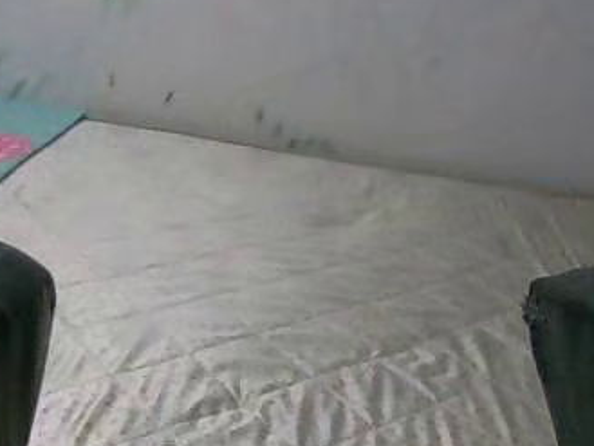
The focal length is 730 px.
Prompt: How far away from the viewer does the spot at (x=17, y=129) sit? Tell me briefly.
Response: 1353 mm.

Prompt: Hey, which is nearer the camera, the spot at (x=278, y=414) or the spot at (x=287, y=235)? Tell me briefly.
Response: The spot at (x=278, y=414) is closer to the camera.

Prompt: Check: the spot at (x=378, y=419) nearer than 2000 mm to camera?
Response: Yes.

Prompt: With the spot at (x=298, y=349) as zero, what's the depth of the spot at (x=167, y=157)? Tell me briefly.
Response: By about 488 mm.

